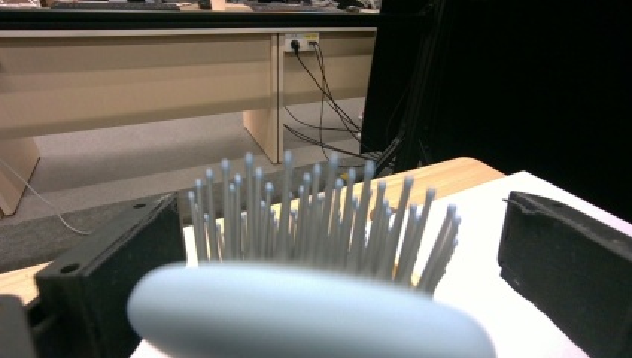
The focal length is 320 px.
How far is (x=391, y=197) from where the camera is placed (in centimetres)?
46.3

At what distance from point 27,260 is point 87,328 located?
59.93 inches

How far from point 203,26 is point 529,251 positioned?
981 millimetres

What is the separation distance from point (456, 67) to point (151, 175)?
1.513 metres

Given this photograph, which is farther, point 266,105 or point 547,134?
point 266,105

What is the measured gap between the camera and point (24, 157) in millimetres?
1554

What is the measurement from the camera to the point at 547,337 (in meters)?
0.269

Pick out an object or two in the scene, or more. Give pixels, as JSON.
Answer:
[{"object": "pale blue hairbrush", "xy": [313, 299]}]

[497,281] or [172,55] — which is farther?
[172,55]

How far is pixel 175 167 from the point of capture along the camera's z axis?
175.5cm

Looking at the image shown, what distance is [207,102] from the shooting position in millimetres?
1504

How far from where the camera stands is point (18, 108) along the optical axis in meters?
1.188

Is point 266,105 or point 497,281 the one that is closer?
point 497,281

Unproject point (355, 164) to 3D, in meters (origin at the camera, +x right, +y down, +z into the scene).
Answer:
(0.207, -0.076, 1.723)

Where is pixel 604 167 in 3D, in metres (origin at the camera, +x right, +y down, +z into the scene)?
(0.784, -0.031, 0.874)

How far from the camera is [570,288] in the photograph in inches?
2.78

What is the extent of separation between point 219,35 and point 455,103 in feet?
3.321

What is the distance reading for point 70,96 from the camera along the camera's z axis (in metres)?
1.241
